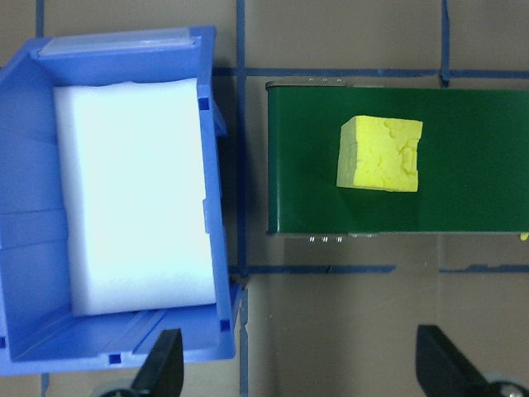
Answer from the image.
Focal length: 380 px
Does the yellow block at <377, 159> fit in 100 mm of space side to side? yes
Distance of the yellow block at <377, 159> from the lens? I'd estimate 34.0 cm.
